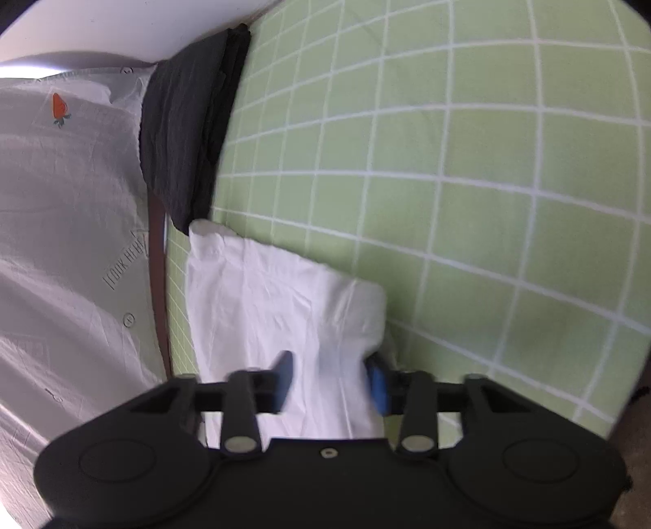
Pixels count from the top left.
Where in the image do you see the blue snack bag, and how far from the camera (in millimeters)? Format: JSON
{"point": null, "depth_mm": null}

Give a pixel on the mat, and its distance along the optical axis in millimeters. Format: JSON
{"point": [468, 171], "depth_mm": 118}

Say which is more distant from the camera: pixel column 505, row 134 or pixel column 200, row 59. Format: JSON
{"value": "pixel column 200, row 59"}

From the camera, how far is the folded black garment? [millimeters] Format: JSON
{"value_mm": 283}

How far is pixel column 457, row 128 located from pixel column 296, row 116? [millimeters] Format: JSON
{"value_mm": 133}

